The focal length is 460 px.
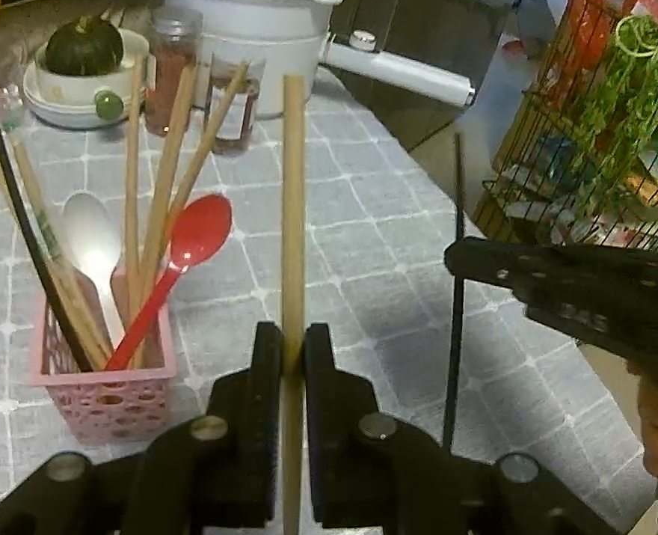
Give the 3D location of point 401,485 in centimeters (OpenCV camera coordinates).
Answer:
(1.2, 3.5, 6.7)

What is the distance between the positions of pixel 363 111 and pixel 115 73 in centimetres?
35.2

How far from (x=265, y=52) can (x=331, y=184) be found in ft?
0.562

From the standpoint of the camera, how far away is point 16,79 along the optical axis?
0.442 m

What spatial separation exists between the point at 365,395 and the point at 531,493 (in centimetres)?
4.3

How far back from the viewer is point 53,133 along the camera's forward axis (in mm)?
455

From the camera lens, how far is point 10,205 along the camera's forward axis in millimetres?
201

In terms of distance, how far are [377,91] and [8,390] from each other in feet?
2.564

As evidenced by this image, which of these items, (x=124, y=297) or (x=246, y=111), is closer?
(x=124, y=297)

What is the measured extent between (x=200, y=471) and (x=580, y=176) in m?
0.645

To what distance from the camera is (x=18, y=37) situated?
18.61 inches

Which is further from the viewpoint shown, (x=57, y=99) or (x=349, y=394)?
(x=57, y=99)

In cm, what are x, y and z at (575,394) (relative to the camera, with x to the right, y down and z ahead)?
(23.2, 12.3, 37.8)

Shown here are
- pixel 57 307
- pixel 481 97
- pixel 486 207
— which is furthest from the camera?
pixel 481 97

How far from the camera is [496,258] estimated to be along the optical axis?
0.714 ft

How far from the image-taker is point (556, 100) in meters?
0.597

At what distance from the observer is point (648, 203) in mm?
487

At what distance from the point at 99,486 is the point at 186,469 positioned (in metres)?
0.017

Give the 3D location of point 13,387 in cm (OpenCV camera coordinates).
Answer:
(-22.4, 9.3, 26.8)

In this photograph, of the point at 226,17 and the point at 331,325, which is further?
the point at 226,17

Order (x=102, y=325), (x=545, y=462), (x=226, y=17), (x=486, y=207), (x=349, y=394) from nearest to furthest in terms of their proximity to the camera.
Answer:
(x=349, y=394), (x=102, y=325), (x=545, y=462), (x=226, y=17), (x=486, y=207)

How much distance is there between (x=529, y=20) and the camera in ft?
7.531

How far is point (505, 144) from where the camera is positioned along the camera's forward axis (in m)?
1.202
